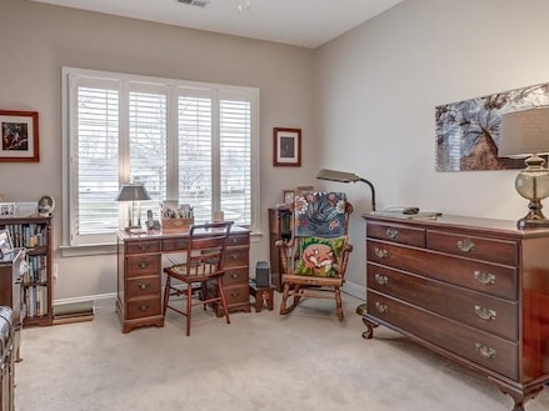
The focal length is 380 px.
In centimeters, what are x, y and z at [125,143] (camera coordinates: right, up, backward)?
(-153, 64, -377)

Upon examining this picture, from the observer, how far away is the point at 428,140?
137 inches

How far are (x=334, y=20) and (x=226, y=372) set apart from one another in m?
3.50

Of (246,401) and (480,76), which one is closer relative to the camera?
(246,401)

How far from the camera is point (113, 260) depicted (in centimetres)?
383

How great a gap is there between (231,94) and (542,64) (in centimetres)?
284

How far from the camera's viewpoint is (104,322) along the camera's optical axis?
11.1 ft

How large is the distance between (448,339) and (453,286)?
35cm

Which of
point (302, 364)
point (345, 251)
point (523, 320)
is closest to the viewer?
point (523, 320)

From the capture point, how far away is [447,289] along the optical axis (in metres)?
2.59

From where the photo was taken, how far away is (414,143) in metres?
3.62

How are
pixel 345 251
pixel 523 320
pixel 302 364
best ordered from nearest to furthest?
pixel 523 320, pixel 302 364, pixel 345 251

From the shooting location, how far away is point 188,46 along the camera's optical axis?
13.3 feet

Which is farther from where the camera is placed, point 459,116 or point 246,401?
point 459,116

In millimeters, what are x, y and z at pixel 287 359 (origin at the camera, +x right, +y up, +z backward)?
(78, -1097, -2834)

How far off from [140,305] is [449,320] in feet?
7.73

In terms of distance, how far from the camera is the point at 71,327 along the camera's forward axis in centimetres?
324

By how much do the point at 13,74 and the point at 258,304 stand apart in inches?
125

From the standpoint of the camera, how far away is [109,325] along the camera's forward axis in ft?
10.9

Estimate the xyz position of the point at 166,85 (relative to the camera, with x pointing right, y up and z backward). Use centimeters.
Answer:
(-116, 129, -395)

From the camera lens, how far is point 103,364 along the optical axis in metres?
2.65

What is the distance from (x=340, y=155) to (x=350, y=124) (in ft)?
1.25
